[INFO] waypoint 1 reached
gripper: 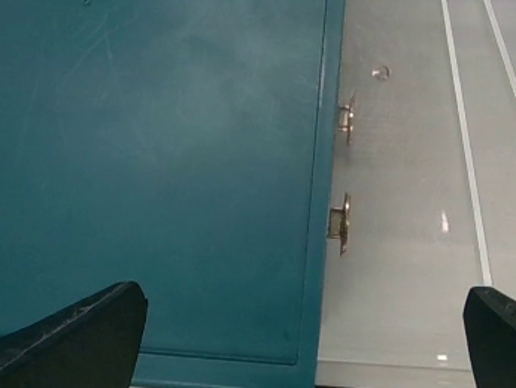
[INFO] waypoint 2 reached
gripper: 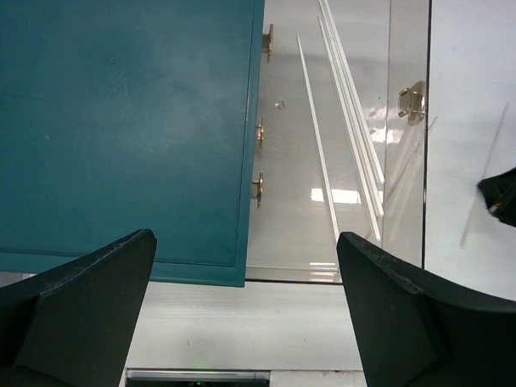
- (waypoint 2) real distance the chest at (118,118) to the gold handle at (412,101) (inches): 13.0
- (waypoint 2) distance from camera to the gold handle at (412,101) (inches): 15.7
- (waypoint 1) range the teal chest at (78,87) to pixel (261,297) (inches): 4.8
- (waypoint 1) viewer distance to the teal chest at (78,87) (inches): 10.5
